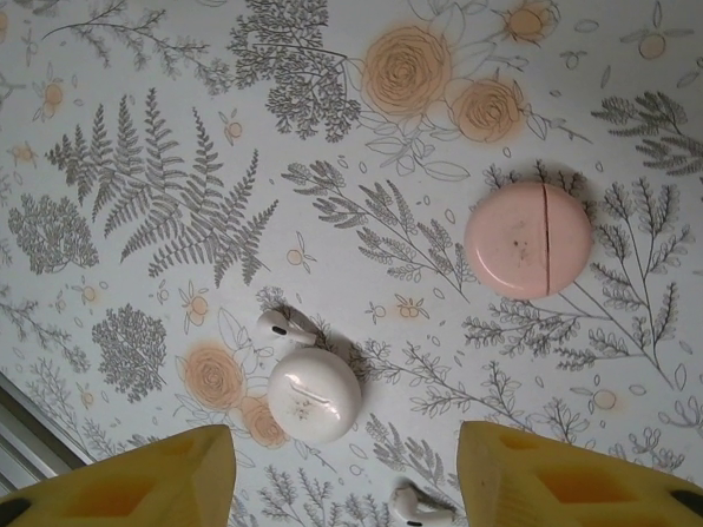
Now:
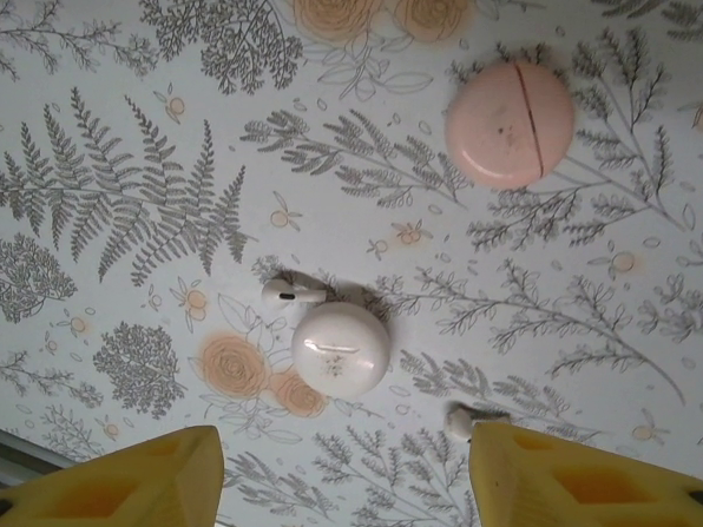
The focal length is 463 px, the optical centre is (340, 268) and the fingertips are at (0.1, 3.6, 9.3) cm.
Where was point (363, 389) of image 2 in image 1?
[324, 439]
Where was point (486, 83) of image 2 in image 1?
[516, 194]
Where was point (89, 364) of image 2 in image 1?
[87, 332]
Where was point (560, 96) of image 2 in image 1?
[582, 227]
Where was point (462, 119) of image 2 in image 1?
[485, 221]
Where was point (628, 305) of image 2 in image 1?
[599, 443]
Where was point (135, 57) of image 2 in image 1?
[212, 77]
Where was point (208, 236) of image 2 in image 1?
[227, 252]
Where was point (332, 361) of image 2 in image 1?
[301, 404]
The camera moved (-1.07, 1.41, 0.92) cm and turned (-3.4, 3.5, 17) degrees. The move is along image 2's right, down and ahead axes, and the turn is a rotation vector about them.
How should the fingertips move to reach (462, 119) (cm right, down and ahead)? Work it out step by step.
Match in image 1: (485, 221)
Lens distortion: small
Corrected for the turn = (485, 221) rotated by (3.4, -3.5, -17) degrees = (432, 158)
Parallax in y = 158 - 119 = 39 px
Pixels from centre = 158 - 268 = -110 px
Depth = (focal length × move down - pixels from centre × move ahead) / parallax = (463 × 1.41 - (-110) × 0.92) / 39 = (652.83 - (-101.2)) / 39 = 754.03 / 39 = 19.3 cm
Right of the camera = (x - centre x) × depth / focal length = (462 - 340) × 19.3 / 463 = 5.1 cm
Down from the camera = (y - centre y) × depth / focal length = (119 - 268) × 19.3 / 463 = -6.2 cm
Offset = (right, down, depth) - fingertips = (5.1, -6.2, 19.3) - (0.1, 3.6, 9.3) = (5.0, -9.8, 10.0) cm
Between the fingers? no
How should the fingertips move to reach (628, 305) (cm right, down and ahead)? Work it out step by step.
Match in image 1: (599, 443)
Lens distortion: small
Corrected for the turn = (599, 443) rotated by (3.4, -3.5, -17) degrees = (593, 333)
Parallax in x = 593 - 628 = -35 px
Pixels from centre = 593 - 340 = 253 px
Depth = (focal length × move right - pixels from centre × move ahead) / parallax = (463 × (-1.07) - 253 × 0.92) / (-35) = (-495.41 - 232.76) / (-35) = -728.17 / (-35) = 20.8 cm
Right of the camera ≈ 13.1 cm
Down from the camera ≈ 1.7 cm
Offset = (right, down, depth) - fingertips = (13.1, 1.7, 20.8) - (0.1, 3.6, 9.3) = (13.0, -1.9, 11.5) cm
Between the fingers? no
